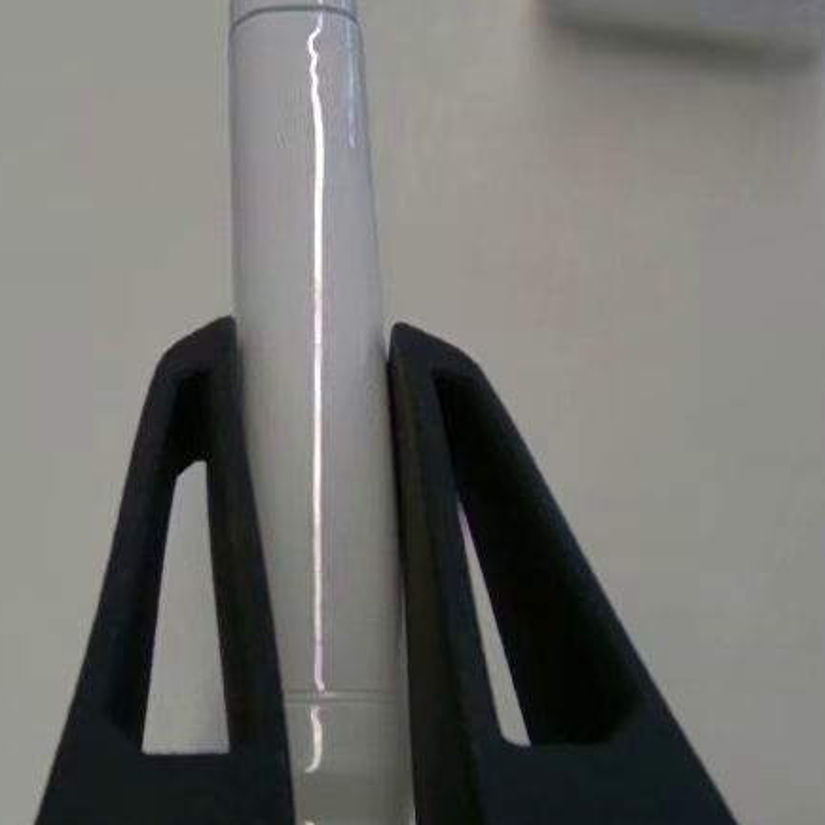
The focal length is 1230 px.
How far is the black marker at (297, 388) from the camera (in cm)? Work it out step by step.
True size ≈ 1.4 cm
Edges: (246, 393), (384, 382)
Apparent size = sqrt((384 - 246)^2 + (393 - 382)^2) = 138 px
Distance from the camera = focal length * true size / apparent size = 1230 * 1.4 / 138 = 12.5 cm
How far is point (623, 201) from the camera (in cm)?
23.5
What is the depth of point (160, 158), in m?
0.248
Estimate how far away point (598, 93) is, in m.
0.249
